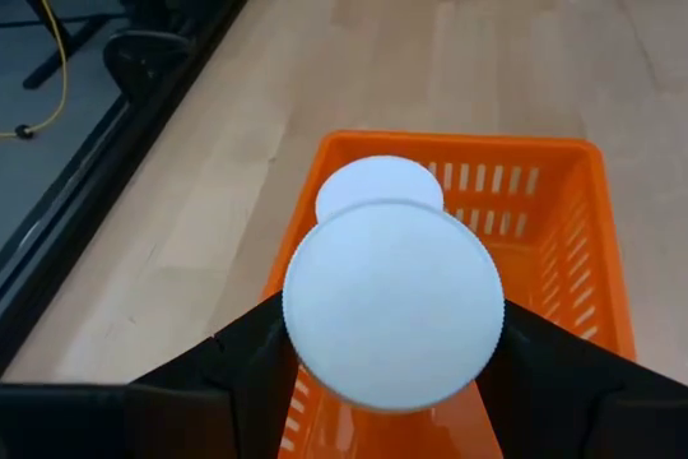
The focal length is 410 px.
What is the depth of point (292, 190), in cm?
24.9
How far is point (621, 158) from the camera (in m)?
0.225
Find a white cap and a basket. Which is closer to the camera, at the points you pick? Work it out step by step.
White cap: at (395, 297), depth ≈ 9.2 cm
Basket: at (523, 184), depth ≈ 17.8 cm
Comparison: 9.2 < 17.8
Closer: white cap
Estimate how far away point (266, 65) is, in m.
0.339
